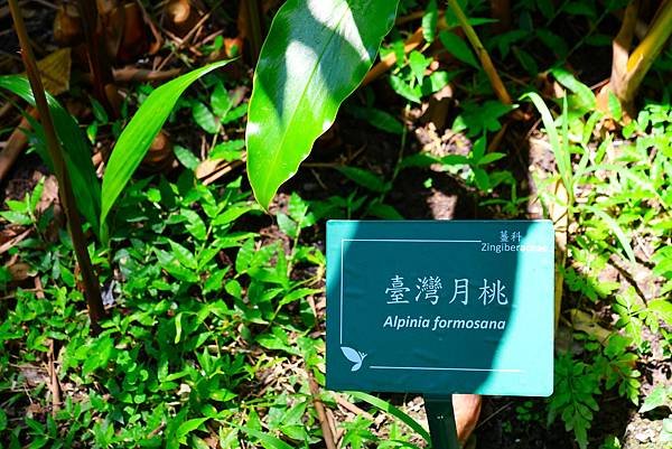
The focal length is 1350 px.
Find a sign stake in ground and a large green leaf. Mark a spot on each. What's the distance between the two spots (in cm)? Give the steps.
Sign stake in ground: pixel (439, 310), depth ≈ 120.0 cm
Large green leaf: pixel (143, 134), depth ≈ 132.0 cm
Difference in the image plane ≈ 32.6 cm
Depth difference = 132.0 - 120.0 = 12.0 cm
Straight-line distance = √(difference in the image plane² + depth difference²) = √(32.6² + 12.0²) = 34.7 cm
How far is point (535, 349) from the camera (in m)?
1.19
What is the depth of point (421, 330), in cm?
119.9
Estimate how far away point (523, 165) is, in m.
1.58
